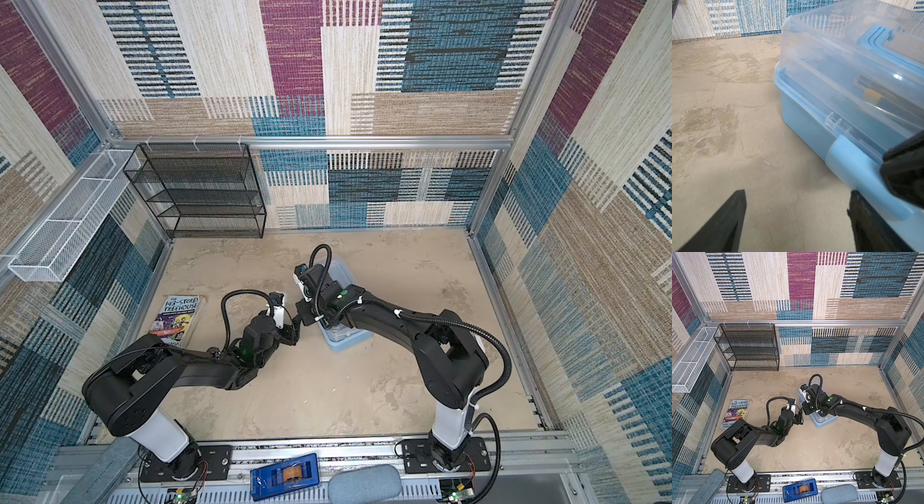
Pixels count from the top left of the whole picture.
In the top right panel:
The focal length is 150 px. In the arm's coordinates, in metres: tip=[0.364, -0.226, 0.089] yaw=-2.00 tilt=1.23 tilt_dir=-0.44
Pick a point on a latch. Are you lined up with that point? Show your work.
Latch: pixel (845, 155)
Going straight down, the gripper lands at: (792, 224)
Error right in the image ≈ 0.027 m
Error up in the image ≈ 0.015 m
Image right, in the arm's axes = (cos(yaw), sin(yaw)) = (cos(-2.00), sin(-2.00)) = (-0.416, -0.909)
Image up, in the arm's axes = (-sin(yaw), cos(yaw)) = (0.909, -0.416)
Move = error right × image right + error up × image up = 0.027 × (-0.416, -0.909) + 0.015 × (0.909, -0.416) = (0.002, -0.031) m
New position = tip + move = (0.364, -0.226) + (0.002, -0.031) = (0.366, -0.257) m
Distance to move = √(0.002² + (-0.031)²) = 0.031 m
Lined up (within 0.02 m)? 0.031 ≥ 0.02, so no
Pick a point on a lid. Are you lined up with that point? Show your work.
Lid: pixel (878, 94)
Going straight down, the gripper lands at: (792, 224)
Error right in the image ≈ 0.055 m
Error up in the image ≈ 0.050 m
Image right, in the arm's axes = (cos(yaw), sin(yaw)) = (cos(-2.00), sin(-2.00)) = (-0.416, -0.909)
Image up, in the arm's axes = (-sin(yaw), cos(yaw)) = (0.909, -0.416)
Move = error right × image right + error up × image up = 0.055 × (-0.416, -0.909) + 0.050 × (0.909, -0.416) = (0.023, -0.071) m
New position = tip + move = (0.364, -0.226) + (0.023, -0.071) = (0.387, -0.297) m
Distance to move = √(0.023² + (-0.071)²) = 0.075 m
Lined up (within 0.02 m)? 0.075 ≥ 0.02, so no
